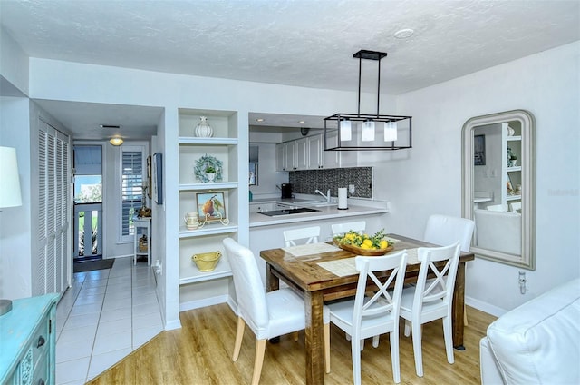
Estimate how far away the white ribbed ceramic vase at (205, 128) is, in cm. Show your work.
Edge pixels: (203, 116), (203, 138)
Actual size: about 22.0 cm
Size in the image = 138 - 116 = 22 px
Focal length: about 320 px
Distance = focal length * actual size / size in the image = 320 * 22.0 / 22 = 320.0 cm
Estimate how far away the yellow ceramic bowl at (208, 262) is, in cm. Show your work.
Edge pixels: (191, 259), (221, 255)
Actual size: about 31.5 cm
Size in the image = sqrt((221 - 191)^2 + (259 - 255)^2) = 30 px
Distance = focal length * actual size / size in the image = 320 * 31.5 / 30 = 336.0 cm
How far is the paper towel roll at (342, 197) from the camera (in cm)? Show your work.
Edge pixels: (342, 187), (342, 210)
Actual size: about 31.5 cm
Size in the image = 210 - 187 = 23 px
Distance = focal length * actual size / size in the image = 320 * 31.5 / 23 = 438.3 cm
